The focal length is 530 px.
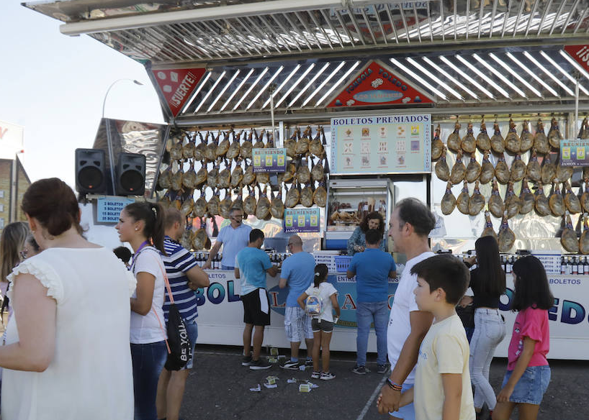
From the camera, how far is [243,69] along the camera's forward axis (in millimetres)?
8642

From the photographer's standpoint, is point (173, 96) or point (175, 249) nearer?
point (175, 249)

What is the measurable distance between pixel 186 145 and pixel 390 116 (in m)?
3.50

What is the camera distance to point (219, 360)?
7.04 metres

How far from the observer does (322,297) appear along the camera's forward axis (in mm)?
6371

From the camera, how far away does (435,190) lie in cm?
847

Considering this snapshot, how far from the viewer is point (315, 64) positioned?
8.41m

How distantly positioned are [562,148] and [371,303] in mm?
3756

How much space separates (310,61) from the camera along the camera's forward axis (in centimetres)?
836

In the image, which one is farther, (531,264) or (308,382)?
(308,382)

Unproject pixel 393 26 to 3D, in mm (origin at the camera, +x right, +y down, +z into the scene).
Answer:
(1328, -2438, 7341)

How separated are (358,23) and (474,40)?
1.76 metres

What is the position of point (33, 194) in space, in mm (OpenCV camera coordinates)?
(-970, -54, 1957)

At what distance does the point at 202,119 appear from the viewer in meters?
9.28

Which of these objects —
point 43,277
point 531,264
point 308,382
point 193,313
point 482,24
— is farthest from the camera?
point 482,24

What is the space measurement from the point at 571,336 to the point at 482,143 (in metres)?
3.03

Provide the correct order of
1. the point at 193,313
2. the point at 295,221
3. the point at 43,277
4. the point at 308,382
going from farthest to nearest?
the point at 295,221 → the point at 308,382 → the point at 193,313 → the point at 43,277

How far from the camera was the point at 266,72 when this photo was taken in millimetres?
8633

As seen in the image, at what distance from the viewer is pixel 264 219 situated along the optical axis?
873 cm

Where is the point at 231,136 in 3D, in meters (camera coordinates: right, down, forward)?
(-1.12, -1.28, 9.45)

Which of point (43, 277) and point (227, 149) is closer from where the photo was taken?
point (43, 277)

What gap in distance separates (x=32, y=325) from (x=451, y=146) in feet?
24.1

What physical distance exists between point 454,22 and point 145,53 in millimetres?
4570
